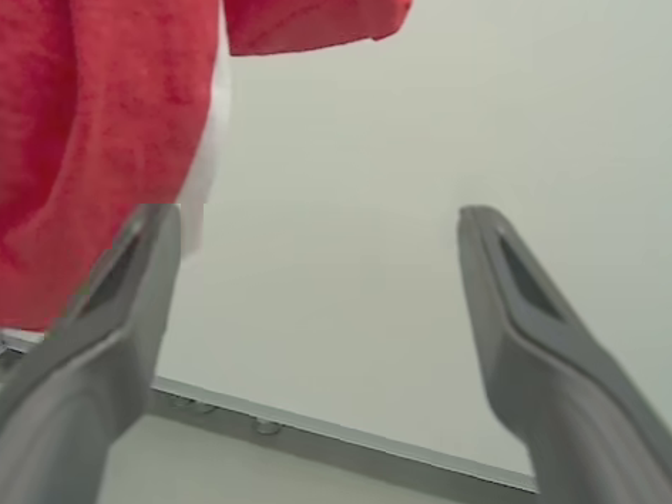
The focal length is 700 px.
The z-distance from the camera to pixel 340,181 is 72.2 centimeters.
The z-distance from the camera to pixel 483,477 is 81.5 centimeters.
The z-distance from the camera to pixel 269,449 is 91.5 centimeters.
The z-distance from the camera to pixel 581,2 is 59.4 centimeters.
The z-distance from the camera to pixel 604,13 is 59.2 centimeters.
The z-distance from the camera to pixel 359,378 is 81.0 centimeters.
